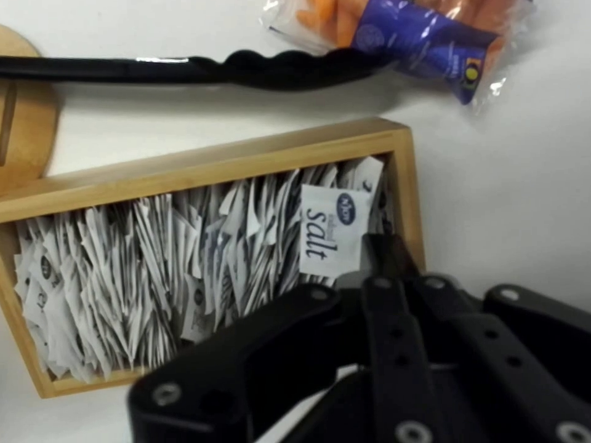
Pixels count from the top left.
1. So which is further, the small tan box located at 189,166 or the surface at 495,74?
The surface at 495,74, by depth.
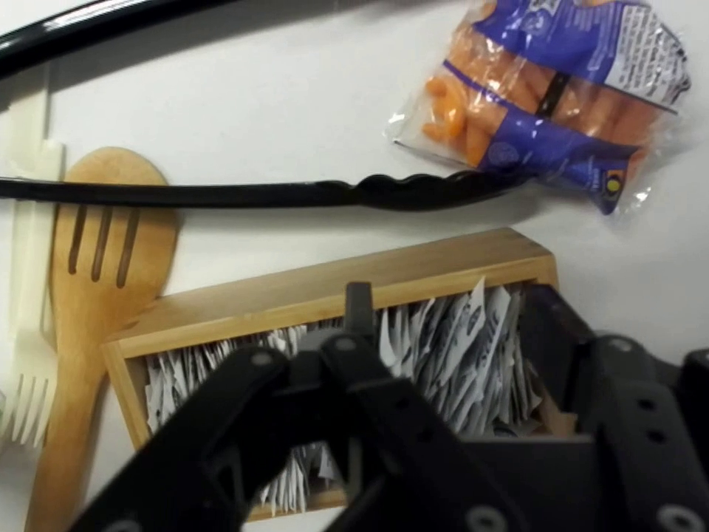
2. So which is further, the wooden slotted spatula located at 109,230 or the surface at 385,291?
The wooden slotted spatula located at 109,230, by depth.
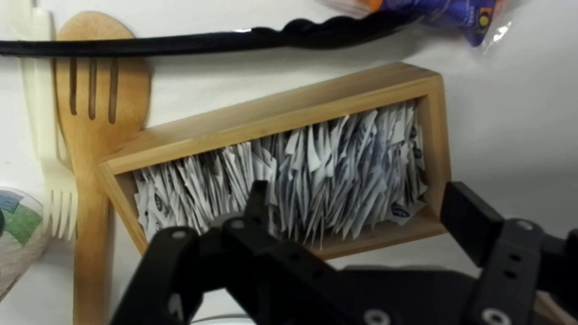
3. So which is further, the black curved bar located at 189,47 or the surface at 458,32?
The surface at 458,32, by depth.
